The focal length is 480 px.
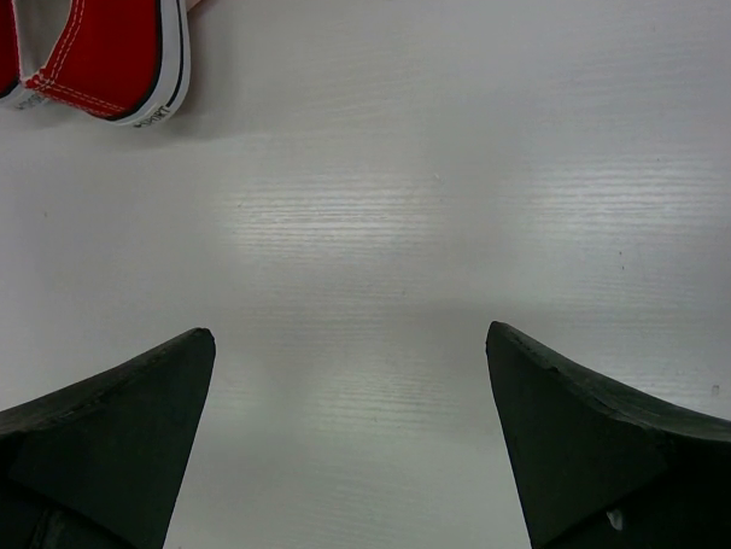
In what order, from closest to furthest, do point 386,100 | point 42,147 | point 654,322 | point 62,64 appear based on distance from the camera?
point 62,64 → point 654,322 → point 386,100 → point 42,147

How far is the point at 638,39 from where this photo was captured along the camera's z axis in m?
0.23

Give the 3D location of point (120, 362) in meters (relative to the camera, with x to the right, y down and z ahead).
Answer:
(-0.171, 0.062, 0.331)

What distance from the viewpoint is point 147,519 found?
10.4cm

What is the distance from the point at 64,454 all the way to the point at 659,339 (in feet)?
0.85

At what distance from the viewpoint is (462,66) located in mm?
258

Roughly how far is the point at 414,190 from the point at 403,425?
0.14 metres

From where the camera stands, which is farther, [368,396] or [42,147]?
[42,147]

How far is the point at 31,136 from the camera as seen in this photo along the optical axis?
337mm

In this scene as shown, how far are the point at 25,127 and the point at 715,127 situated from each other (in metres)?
0.43

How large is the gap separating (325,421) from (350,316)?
0.07 meters

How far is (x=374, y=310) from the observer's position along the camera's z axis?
11.03 inches

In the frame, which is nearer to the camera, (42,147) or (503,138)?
(503,138)

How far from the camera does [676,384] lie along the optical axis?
0.791 ft

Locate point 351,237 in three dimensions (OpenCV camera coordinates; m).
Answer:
(-0.008, -0.022, 0.281)

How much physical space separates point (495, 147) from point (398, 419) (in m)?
0.16

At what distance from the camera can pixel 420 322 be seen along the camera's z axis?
0.897ft

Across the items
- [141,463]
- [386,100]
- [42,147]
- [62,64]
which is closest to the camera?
[141,463]

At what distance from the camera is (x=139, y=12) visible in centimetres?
23.4

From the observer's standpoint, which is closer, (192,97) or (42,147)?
(192,97)

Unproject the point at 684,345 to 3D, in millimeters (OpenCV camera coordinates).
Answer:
(162, 36, 239)

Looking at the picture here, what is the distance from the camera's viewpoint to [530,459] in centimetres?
11.2

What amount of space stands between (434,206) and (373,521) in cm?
19.3
